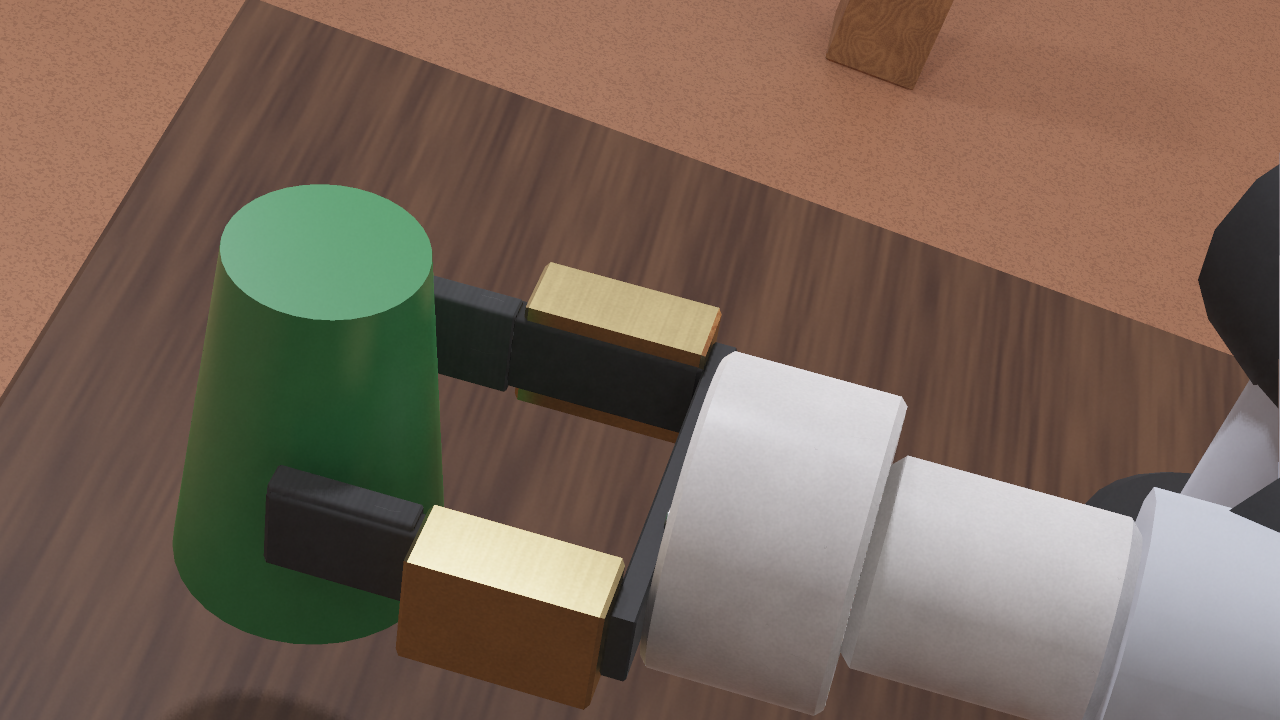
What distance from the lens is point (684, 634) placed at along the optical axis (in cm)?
54.2

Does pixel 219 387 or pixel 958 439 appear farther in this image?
pixel 958 439

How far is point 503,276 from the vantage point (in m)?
0.821

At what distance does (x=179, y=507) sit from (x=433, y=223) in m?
0.253

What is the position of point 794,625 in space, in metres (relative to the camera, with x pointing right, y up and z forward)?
(0.033, -0.056, 0.534)

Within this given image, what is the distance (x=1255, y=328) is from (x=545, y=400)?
0.211 meters

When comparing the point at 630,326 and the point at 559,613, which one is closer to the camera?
the point at 559,613

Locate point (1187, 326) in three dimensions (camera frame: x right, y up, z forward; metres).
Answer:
(0.449, 0.027, 2.068)

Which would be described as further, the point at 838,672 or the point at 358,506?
the point at 838,672

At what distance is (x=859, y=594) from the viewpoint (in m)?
0.544

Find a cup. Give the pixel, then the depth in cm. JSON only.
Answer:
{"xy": [308, 398], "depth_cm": 54.5}

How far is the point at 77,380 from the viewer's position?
724 millimetres

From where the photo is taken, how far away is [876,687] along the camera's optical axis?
2.393ft

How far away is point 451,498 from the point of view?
0.735 metres

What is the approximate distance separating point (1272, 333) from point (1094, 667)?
0.183 meters

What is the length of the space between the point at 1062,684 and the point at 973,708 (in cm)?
19.8

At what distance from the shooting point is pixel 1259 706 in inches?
20.65

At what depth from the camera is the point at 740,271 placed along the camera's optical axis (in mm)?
864
